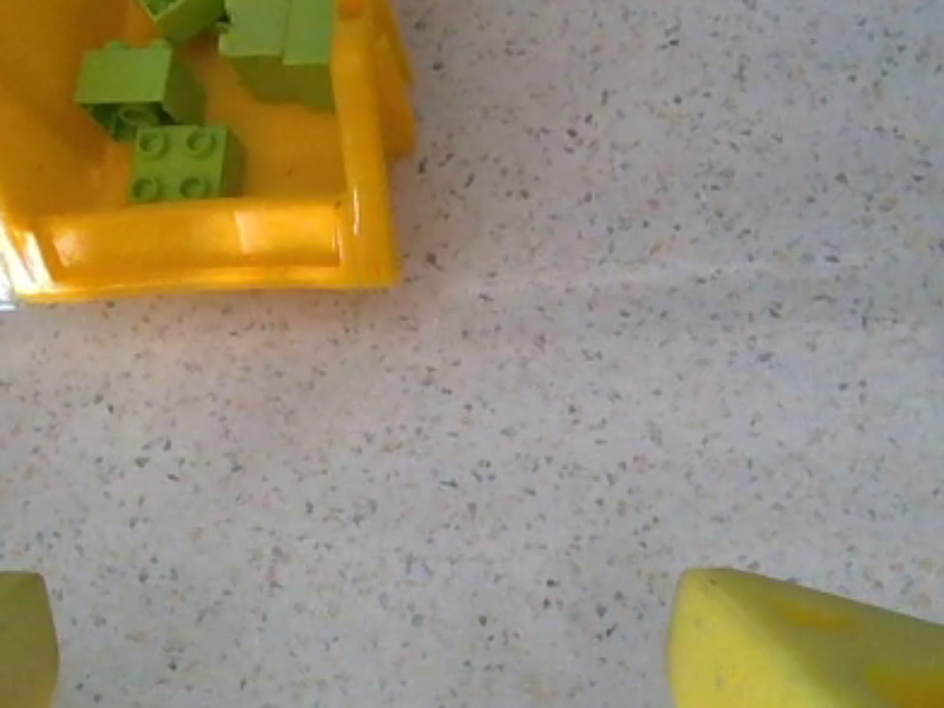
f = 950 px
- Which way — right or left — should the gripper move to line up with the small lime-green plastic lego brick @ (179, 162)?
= left
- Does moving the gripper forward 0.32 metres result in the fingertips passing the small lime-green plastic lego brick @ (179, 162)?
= Yes.
